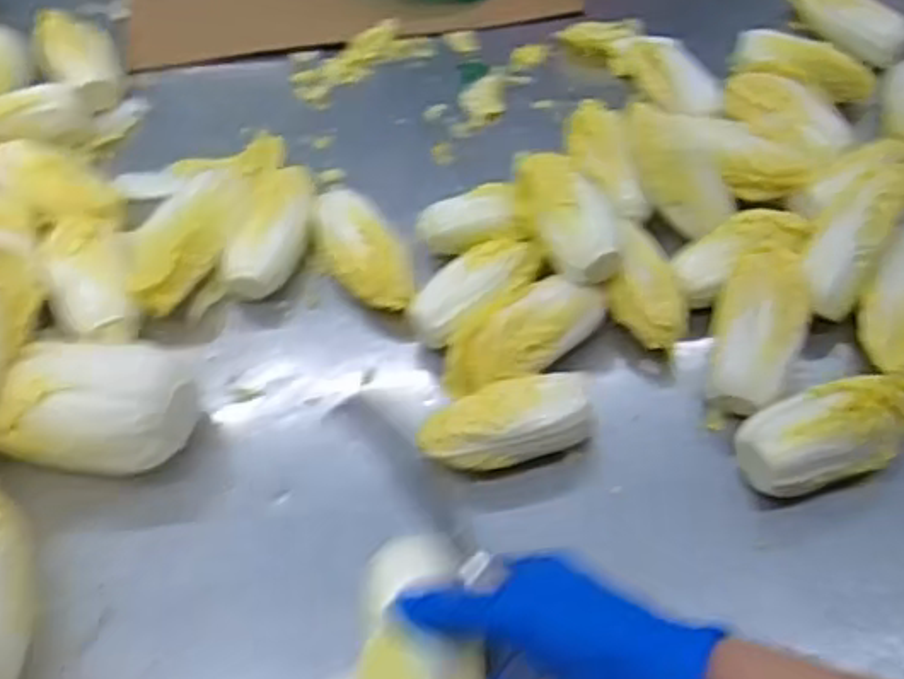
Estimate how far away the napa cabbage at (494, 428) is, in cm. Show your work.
Opposite edges: (419, 448), (591, 395)
Real size ≈ 11.6 cm
Size in the image = sqrt((591 - 419)^2 + (448 - 395)^2) = 180 px
Focal length ≈ 990 px
Distance from the camera = focal length * real size / size in the image = 990 * 11.6 / 180 = 63.8 cm
